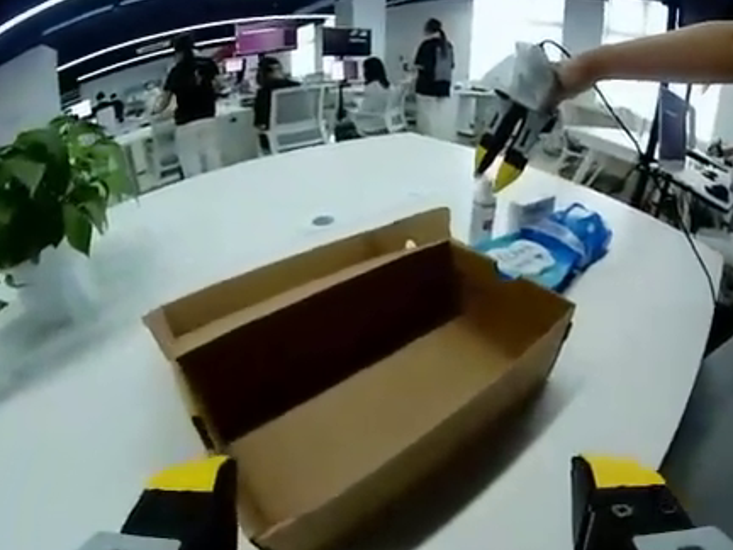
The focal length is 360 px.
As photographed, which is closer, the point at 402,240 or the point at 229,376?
the point at 229,376

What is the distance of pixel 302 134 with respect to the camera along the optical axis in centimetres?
271.0

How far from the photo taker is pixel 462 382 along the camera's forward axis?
315mm

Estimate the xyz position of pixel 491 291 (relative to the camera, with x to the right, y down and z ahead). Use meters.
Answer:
(0.123, 0.015, 0.340)

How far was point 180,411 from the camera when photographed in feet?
0.974

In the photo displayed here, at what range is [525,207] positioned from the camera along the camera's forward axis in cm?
52.9

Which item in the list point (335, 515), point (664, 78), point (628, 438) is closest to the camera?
point (335, 515)

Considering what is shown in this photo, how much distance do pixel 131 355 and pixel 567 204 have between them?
855 mm

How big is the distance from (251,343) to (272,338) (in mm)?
18

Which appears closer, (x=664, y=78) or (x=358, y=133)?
(x=664, y=78)

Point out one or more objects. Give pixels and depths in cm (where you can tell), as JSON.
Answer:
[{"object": "potted plant", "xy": [19, 214]}, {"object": "brown shoe box", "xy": [379, 367], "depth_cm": 33.8}]

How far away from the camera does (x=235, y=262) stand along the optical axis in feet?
1.727

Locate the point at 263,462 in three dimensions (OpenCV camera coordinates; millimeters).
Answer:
(-87, 148, 254)

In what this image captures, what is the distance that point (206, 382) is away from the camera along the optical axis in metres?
0.253

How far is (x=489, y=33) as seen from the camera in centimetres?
456.1

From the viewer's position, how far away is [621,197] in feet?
6.893

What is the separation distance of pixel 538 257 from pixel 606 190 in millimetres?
2384

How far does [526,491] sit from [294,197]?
67.5 centimetres
